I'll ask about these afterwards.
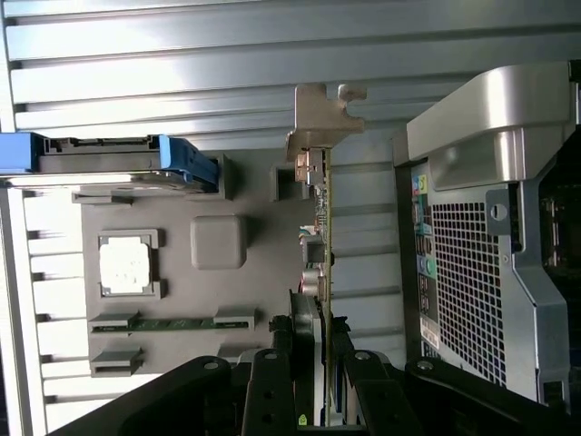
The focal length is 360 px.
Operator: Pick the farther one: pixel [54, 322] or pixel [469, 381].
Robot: Pixel [54, 322]
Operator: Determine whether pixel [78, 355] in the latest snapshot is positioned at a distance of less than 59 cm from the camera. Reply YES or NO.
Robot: YES
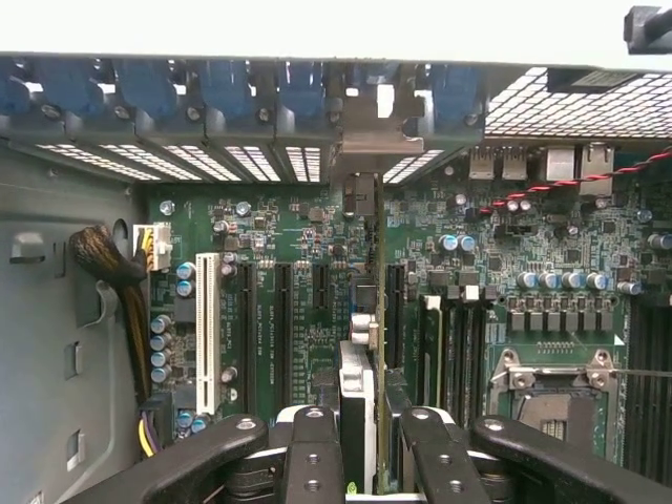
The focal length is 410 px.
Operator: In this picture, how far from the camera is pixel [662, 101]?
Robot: About 14.5 cm
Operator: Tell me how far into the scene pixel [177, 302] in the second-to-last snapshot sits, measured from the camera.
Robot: About 33.5 cm
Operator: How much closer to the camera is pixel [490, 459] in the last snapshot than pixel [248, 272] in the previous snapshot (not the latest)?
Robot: 24.6 cm
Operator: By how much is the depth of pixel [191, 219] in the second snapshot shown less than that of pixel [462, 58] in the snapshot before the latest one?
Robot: 11.0 cm
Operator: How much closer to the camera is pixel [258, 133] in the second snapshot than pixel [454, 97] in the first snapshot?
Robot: 8.4 cm
